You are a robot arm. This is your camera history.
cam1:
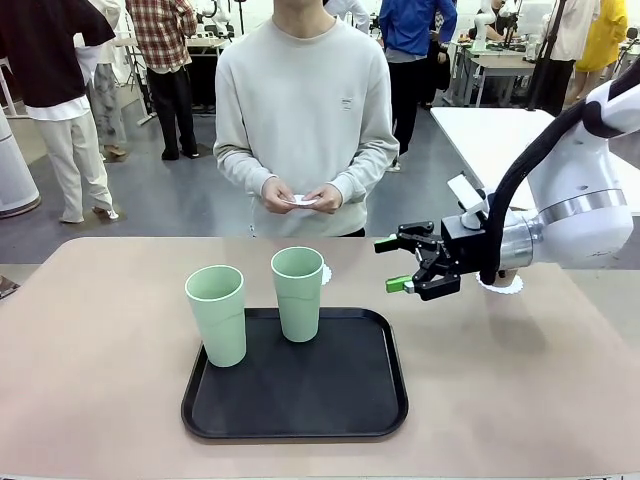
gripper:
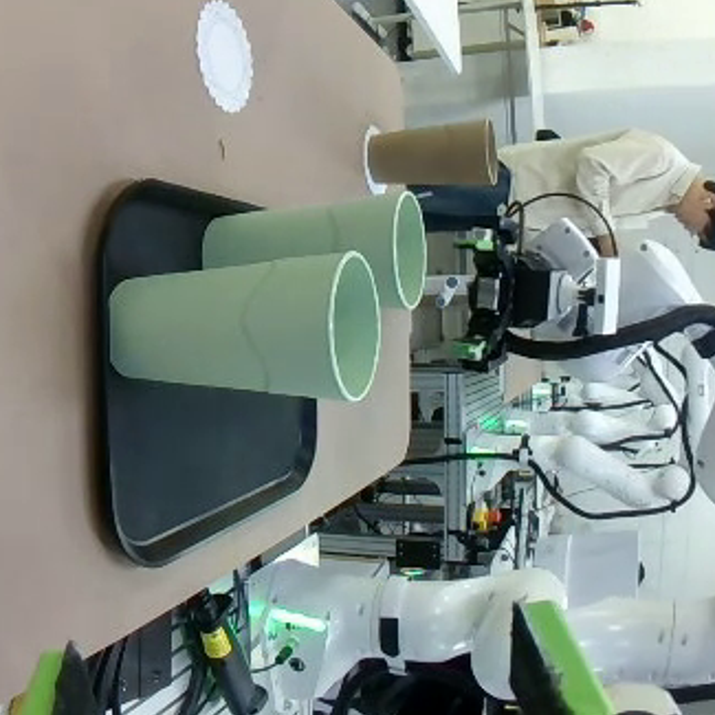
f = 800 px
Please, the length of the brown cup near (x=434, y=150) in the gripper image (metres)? 0.166
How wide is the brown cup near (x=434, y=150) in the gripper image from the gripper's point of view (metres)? 0.077
